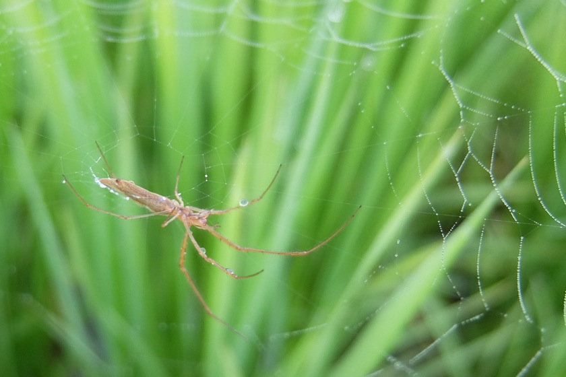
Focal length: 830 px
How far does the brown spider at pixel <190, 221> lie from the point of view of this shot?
10.7cm.

